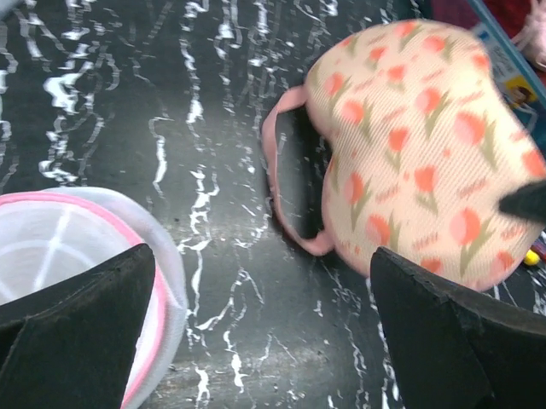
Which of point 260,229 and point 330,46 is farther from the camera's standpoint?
point 330,46

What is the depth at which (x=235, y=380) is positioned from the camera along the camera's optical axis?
1.123 feet

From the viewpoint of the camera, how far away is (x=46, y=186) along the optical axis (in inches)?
12.64

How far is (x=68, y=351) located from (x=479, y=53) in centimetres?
35.7

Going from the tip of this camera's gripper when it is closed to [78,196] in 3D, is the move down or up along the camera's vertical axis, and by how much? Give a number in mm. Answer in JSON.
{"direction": "up", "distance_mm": 25}

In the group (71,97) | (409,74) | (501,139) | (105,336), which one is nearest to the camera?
(105,336)

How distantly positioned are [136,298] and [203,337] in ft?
0.77

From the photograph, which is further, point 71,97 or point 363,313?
point 363,313

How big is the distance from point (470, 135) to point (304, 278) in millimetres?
205

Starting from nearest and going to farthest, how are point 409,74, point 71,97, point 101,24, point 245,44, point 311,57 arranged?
1. point 409,74
2. point 71,97
3. point 101,24
4. point 245,44
5. point 311,57

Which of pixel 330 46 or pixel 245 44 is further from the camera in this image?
pixel 330 46

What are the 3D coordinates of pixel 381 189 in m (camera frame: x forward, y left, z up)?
(0.323, -0.095, 0.013)

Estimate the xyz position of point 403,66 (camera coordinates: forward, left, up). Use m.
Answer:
(0.326, -0.115, 0.121)

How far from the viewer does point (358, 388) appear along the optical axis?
1.262 feet

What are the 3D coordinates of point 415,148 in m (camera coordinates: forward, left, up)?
(0.312, -0.120, 0.047)

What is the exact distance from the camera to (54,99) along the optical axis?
1.113ft

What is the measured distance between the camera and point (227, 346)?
0.35m

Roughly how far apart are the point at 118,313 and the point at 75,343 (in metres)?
0.03

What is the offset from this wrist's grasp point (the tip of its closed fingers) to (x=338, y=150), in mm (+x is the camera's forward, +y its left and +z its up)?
(197, -66, 70)

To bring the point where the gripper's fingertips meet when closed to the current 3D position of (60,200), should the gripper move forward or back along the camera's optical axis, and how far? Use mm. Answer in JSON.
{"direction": "forward", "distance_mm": 102}

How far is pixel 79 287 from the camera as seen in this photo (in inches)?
3.71

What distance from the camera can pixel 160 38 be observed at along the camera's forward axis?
0.39m

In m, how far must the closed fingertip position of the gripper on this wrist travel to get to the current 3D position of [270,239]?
0.24

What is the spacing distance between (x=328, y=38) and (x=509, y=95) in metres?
0.27

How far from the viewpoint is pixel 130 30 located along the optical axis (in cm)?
38.1

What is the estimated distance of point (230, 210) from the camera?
0.38m

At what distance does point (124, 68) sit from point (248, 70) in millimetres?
134
